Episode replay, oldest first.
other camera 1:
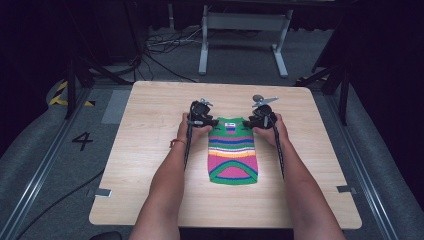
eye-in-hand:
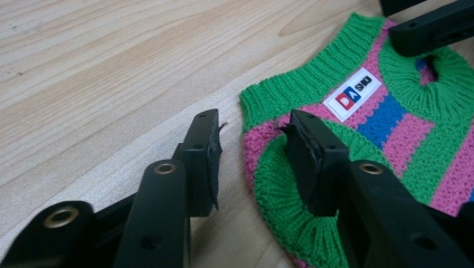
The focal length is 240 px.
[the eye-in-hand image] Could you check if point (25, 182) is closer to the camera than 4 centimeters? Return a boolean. false
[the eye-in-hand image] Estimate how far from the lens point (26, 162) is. 9.7 centimeters
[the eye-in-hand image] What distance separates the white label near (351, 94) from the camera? 12.7 centimeters
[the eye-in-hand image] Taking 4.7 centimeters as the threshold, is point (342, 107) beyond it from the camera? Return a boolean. true
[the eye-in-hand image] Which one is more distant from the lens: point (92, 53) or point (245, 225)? point (92, 53)
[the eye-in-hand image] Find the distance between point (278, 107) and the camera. 10.8 centimeters
